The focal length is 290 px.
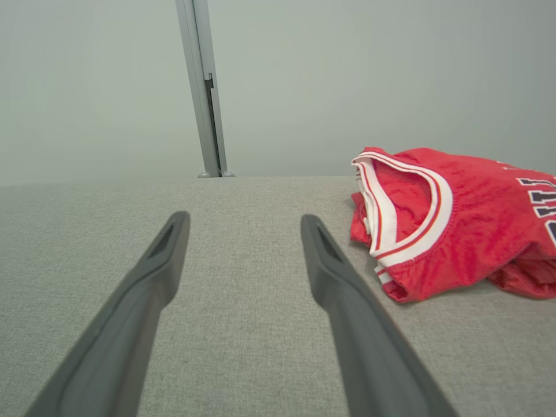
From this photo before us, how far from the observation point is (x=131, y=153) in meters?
0.793

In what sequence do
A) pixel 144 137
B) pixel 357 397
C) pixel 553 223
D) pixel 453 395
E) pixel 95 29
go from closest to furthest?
1. pixel 357 397
2. pixel 453 395
3. pixel 553 223
4. pixel 95 29
5. pixel 144 137

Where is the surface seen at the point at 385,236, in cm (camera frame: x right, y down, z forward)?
(10.0, 2.6, 28.0)

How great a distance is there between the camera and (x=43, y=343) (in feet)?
0.721

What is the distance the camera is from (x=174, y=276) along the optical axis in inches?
3.30

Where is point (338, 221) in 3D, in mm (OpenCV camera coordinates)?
(74, 16, 362)

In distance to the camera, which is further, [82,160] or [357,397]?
[82,160]

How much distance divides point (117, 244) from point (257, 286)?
182 mm

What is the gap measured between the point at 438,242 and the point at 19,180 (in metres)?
1.164

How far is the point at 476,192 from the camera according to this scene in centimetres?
28.1

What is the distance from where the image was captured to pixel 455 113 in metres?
0.708

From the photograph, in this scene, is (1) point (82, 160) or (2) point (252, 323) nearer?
(2) point (252, 323)

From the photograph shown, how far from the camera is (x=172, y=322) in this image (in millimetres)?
240

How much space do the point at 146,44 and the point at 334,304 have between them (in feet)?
2.527

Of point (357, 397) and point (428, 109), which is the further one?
point (428, 109)

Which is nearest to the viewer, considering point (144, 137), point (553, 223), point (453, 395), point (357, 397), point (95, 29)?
point (357, 397)

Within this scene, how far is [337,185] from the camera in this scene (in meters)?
0.459

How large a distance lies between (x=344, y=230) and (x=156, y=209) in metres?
0.259

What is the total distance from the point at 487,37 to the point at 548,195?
533mm

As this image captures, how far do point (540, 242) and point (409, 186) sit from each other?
0.117 meters

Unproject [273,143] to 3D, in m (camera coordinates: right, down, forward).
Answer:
(-0.014, -0.173, 0.766)

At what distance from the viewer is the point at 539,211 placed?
265mm

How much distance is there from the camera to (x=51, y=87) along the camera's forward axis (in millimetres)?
694
